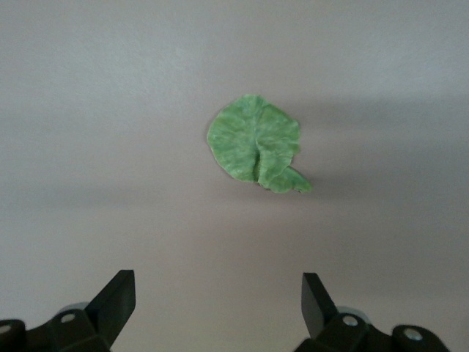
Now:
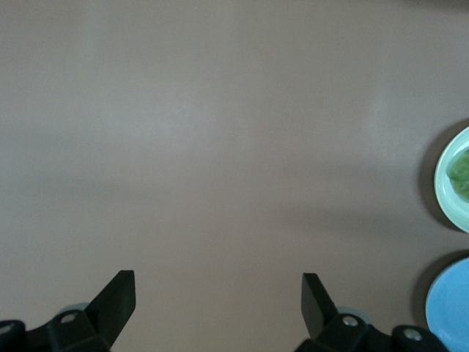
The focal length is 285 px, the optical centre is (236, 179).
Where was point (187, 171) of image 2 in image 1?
[207, 91]
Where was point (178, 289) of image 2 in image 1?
[214, 256]
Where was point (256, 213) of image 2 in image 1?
[312, 140]
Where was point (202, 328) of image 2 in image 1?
[251, 297]
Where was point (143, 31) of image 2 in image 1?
out of view
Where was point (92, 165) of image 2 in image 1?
[62, 101]
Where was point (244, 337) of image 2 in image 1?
hidden
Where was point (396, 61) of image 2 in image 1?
out of view
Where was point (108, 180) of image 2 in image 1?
[90, 120]
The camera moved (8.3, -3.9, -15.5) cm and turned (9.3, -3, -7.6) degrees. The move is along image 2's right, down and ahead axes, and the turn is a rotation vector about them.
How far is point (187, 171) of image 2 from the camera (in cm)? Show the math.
Same point in image 1: (207, 91)
Lens distortion: small
With the camera's turn undone = (207, 91) rotated by (-9.3, 3, 7.6) degrees = (231, 138)
Parallax in x = 231 - 187 = 44 px
Pixels from centre = 231 - 236 = -5 px
Depth = (focal length · move right - pixels from centre · move ahead) / parallax = (285 · 8.3 - (-5) · (-15.5)) / 44 = (2365.5 - 77.5) / 44 = 2288 / 44 = 52.0 cm
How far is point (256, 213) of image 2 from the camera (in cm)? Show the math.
Same point in image 1: (312, 140)
Lens distortion: small
With the camera's turn undone = (312, 140) rotated by (-9.3, 3, 7.6) degrees = (329, 198)
Parallax in x = 329 - 256 = 73 px
Pixels from centre = 329 - 236 = 93 px
Depth = (focal length · move right - pixels from centre · move ahead) / parallax = (285 · 8.3 - 93 · (-15.5)) / 73 = (2365.5 - (-1441.5)) / 73 = 3807 / 73 = 52.2 cm
